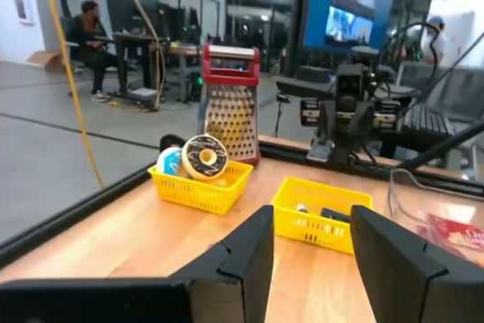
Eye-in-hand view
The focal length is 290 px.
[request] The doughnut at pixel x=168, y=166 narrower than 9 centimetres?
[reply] yes
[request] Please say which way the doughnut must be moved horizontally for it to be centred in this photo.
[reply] right
